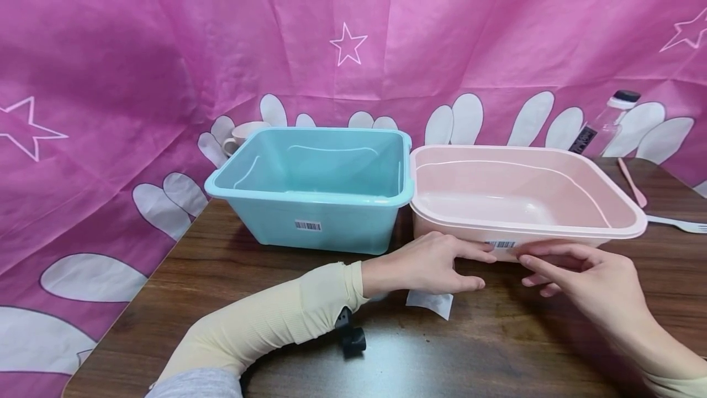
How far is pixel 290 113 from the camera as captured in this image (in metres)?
0.62

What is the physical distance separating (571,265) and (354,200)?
28.6 cm

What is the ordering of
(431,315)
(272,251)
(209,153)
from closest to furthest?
(431,315) → (272,251) → (209,153)

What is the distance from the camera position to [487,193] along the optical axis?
0.48m

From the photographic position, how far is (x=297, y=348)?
0.32 m

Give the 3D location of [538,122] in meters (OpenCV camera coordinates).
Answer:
(0.432, -0.193, 0.575)

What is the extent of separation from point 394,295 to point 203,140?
50.5 centimetres

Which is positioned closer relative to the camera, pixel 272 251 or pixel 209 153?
pixel 272 251

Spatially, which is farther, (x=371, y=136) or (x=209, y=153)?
(x=209, y=153)

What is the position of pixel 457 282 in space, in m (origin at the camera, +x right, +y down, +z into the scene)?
(0.118, 0.100, 0.274)

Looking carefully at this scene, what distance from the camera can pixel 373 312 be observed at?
1.175 feet

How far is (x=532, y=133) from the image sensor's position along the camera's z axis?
600 mm

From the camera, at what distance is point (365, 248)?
419mm

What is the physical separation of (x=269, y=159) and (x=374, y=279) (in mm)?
330

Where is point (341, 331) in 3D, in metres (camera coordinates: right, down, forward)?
(-0.008, 0.163, 0.283)

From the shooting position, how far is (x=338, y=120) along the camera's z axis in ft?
1.95

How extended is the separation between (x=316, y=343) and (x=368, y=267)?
0.13 m

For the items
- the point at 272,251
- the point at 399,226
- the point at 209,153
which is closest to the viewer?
the point at 272,251

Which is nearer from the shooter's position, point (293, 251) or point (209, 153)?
point (293, 251)

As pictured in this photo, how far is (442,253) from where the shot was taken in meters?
0.28

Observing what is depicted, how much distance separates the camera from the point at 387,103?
549mm

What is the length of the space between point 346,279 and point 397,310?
0.416ft

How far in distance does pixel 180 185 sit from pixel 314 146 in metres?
0.26
